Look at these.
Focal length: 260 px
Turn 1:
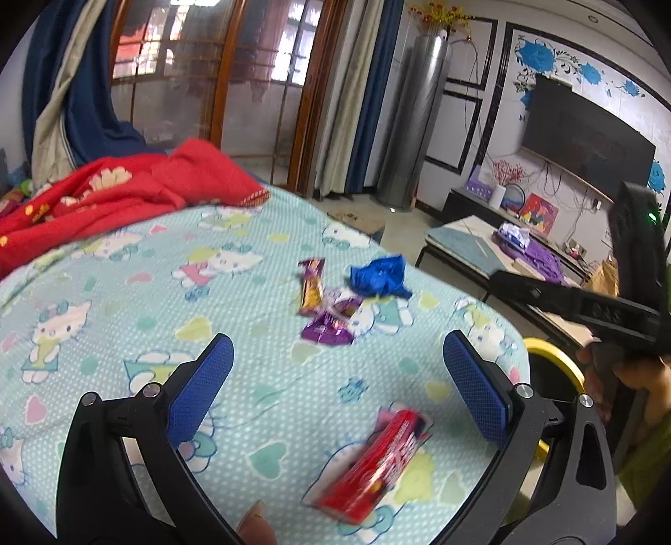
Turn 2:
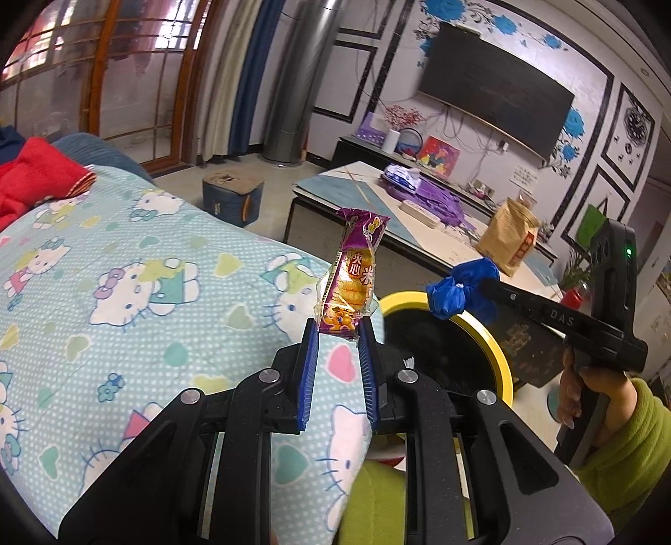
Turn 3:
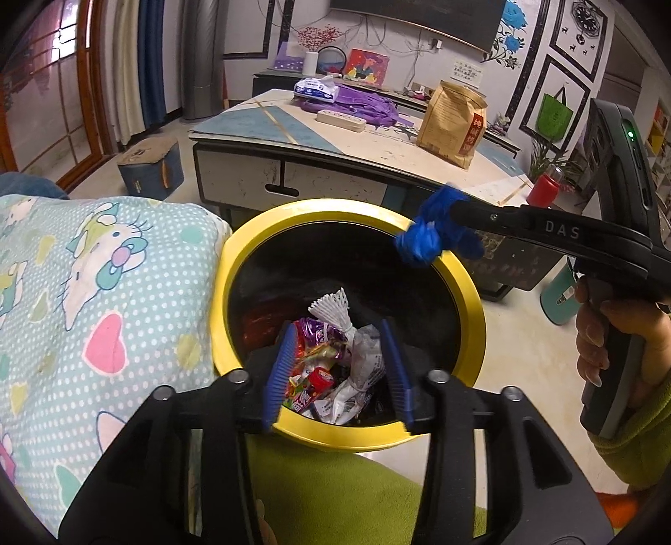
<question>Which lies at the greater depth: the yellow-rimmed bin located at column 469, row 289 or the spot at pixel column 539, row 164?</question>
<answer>the spot at pixel column 539, row 164</answer>
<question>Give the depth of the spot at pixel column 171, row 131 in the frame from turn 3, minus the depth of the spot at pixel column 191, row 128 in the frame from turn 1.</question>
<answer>0.228 m</answer>
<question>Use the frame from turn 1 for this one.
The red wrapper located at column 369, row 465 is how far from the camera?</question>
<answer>0.128 m</answer>
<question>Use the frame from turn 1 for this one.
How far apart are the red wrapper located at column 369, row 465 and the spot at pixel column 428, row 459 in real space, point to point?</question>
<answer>0.062 m</answer>
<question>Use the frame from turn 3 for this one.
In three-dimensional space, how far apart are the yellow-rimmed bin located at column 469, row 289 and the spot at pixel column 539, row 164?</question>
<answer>2.076 m</answer>
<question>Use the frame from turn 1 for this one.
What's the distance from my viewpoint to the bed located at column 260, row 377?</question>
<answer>0.196 m</answer>
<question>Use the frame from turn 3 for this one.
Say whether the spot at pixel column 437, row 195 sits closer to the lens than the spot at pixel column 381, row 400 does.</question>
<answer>yes</answer>
